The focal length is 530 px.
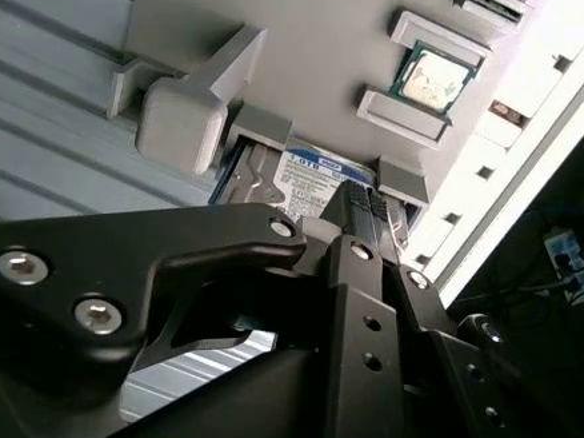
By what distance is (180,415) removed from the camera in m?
0.068

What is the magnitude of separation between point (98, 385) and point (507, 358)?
84mm

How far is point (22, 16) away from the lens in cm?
33.7

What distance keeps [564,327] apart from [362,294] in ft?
4.908

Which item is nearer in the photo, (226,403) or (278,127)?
(226,403)

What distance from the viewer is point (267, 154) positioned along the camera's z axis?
1.005ft

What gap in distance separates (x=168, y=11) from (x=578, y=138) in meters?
0.265

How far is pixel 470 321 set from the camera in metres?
0.120

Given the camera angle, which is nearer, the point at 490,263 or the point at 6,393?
the point at 6,393

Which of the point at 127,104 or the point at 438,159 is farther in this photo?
the point at 438,159

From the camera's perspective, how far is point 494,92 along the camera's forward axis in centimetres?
31.9

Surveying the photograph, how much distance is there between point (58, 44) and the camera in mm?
343

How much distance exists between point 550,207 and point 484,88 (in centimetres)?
103.8

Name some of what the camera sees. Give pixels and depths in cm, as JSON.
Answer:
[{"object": "disk", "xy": [308, 172], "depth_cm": 30.6}]

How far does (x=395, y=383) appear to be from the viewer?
81 millimetres

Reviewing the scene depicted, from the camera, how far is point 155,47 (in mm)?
331

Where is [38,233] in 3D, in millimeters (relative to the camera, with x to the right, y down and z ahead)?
(-38, 2, 81)

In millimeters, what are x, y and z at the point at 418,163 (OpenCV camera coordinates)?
(83, -36, 346)
